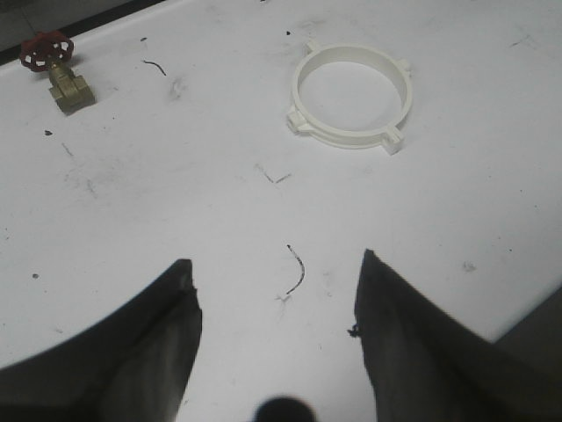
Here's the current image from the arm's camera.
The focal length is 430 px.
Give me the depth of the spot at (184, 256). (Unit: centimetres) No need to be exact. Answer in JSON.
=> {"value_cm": 36}
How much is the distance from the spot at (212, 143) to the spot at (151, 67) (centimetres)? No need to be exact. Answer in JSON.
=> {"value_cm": 12}
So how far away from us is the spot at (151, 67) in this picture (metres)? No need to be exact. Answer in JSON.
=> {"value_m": 0.46}
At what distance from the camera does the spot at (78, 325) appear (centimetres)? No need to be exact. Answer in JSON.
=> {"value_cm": 33}
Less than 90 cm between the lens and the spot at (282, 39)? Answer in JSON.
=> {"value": true}
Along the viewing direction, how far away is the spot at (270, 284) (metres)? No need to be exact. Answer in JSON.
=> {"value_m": 0.35}
